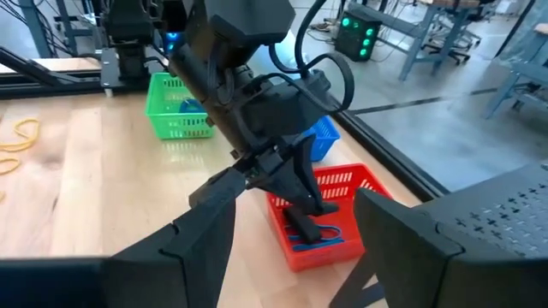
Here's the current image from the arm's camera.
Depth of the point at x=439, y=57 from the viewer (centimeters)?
332.4
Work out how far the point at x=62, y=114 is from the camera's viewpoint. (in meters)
0.483
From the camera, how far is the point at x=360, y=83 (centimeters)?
293.5
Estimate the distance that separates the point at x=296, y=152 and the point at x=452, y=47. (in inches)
169.1
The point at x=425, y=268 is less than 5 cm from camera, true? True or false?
False.
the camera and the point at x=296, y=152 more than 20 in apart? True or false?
False.
